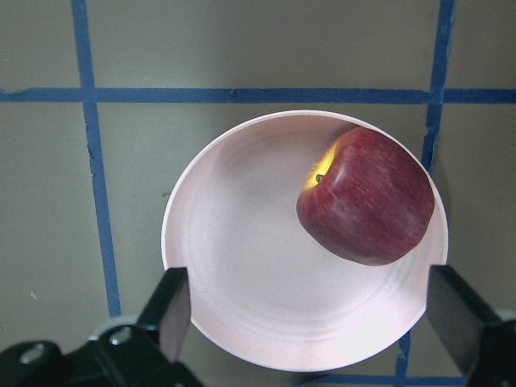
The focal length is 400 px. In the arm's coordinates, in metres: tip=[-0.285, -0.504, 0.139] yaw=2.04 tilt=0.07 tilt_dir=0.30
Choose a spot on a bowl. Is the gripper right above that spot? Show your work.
Bowl: pixel (283, 304)
Where the gripper would land: (302, 210)
Offset right in the picture ≈ -0.014 m
Offset up in the picture ≈ -0.097 m
Picture right, in the arm's axes = (cos(yaw), sin(yaw)) = (cos(2.04), sin(2.04)) = (-0.452, 0.892)
Picture up, in the arm's axes = (-sin(yaw), cos(yaw)) = (-0.892, -0.452)
Move = offset right × picture right + offset up × picture up = -0.014 × (-0.452, 0.892) + (-0.097) × (-0.892, -0.452) = (0.093, 0.031) m
New position = tip + move = (-0.285, -0.504) + (0.093, 0.031) = (-0.192, -0.473) m
Distance to move = √(0.093² + 0.031²) = 0.098 m
Lined up (within 0.02 m)? 0.098 ≥ 0.02, so no
